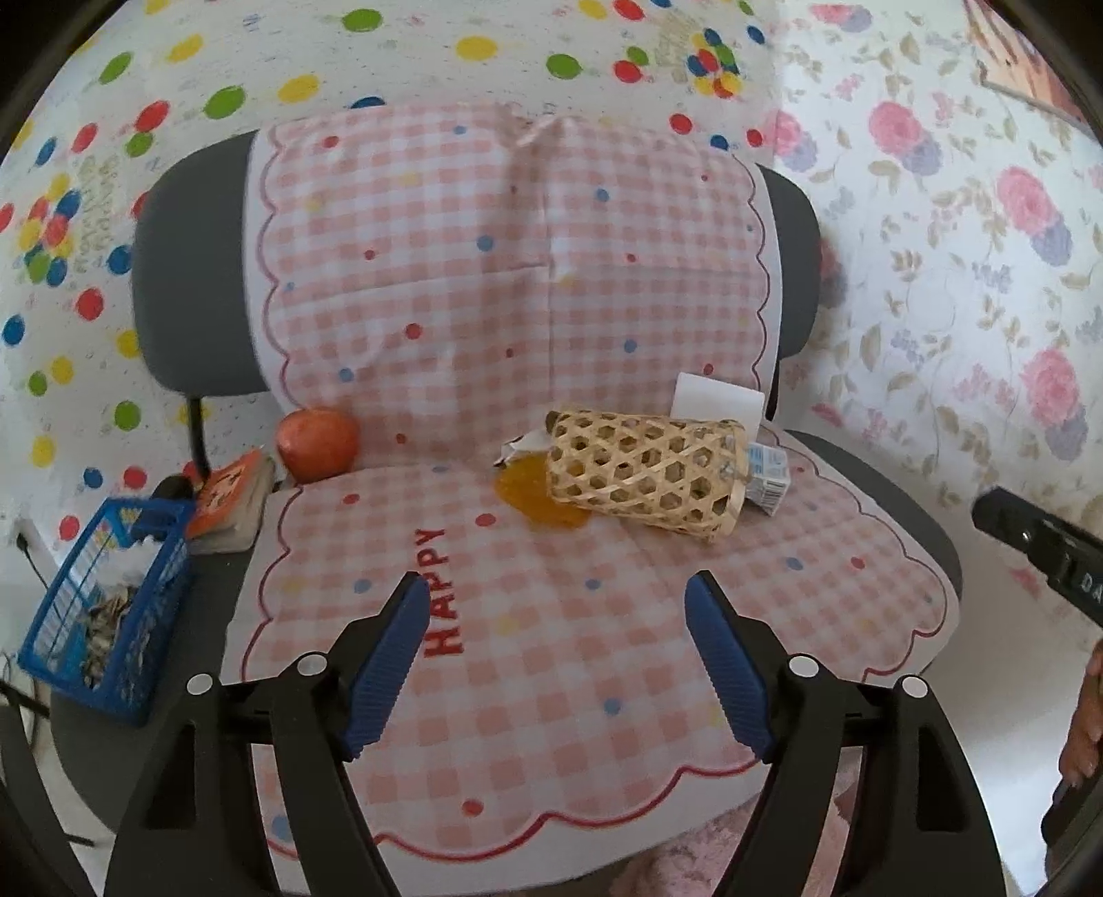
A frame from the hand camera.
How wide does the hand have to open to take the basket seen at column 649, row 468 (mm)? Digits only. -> 73
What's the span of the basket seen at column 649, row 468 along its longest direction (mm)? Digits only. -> 134
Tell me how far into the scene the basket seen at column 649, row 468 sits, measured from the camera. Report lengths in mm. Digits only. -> 268
